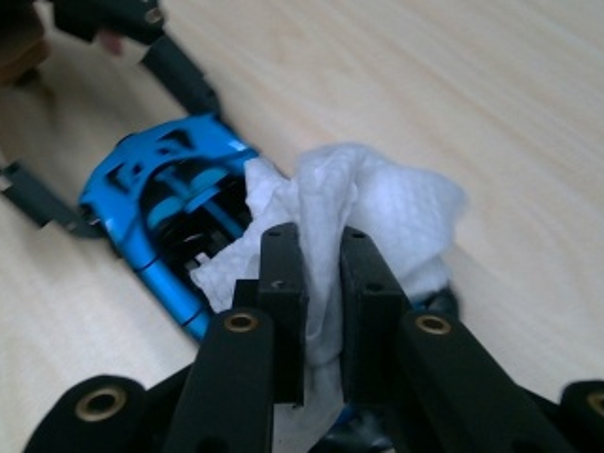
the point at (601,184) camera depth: 179 millimeters
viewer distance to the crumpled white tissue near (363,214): 103 millimeters
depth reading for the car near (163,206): 145 millimeters
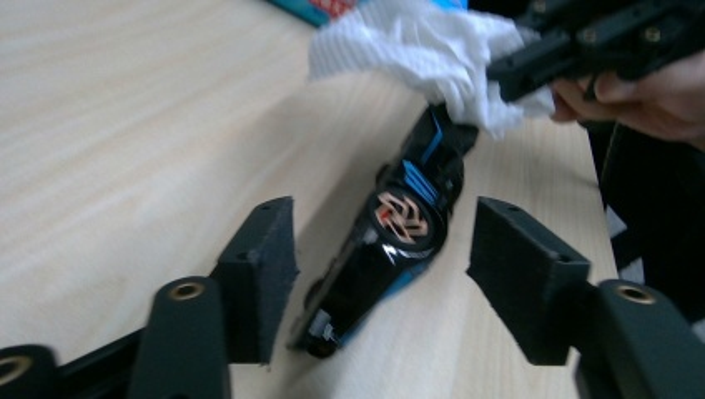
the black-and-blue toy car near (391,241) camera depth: 81 millimeters
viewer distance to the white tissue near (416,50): 139 millimeters
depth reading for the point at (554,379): 169 millimeters
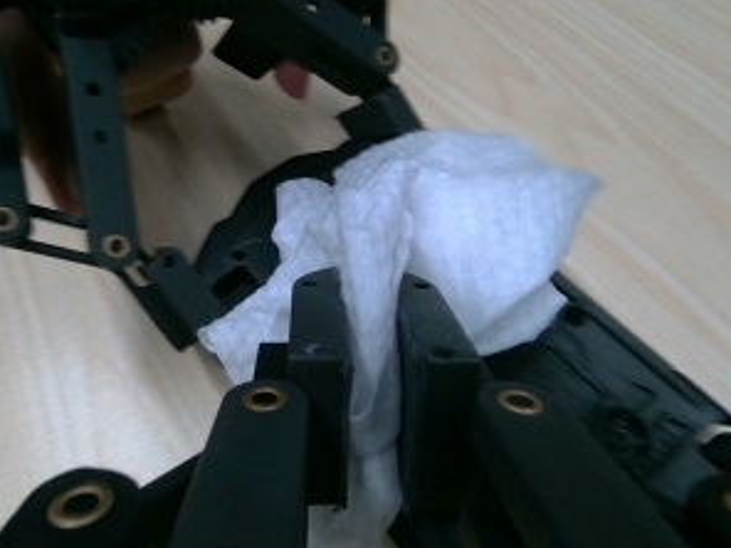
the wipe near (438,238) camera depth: 101 millimeters
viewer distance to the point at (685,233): 182 millimeters
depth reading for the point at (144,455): 132 millimeters
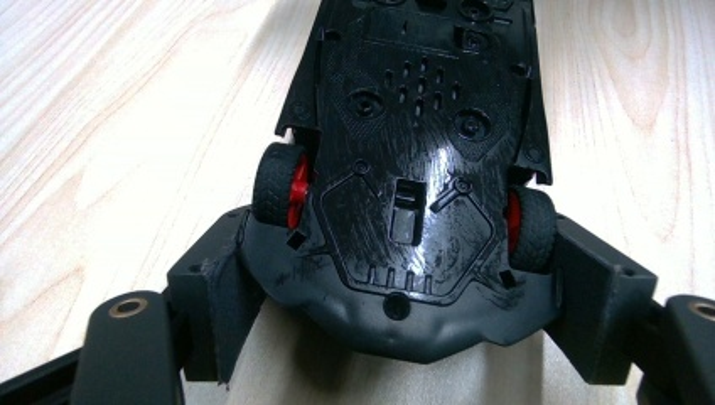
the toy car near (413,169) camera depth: 76 millimeters
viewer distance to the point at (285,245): 73 millimeters
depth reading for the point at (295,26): 164 millimeters
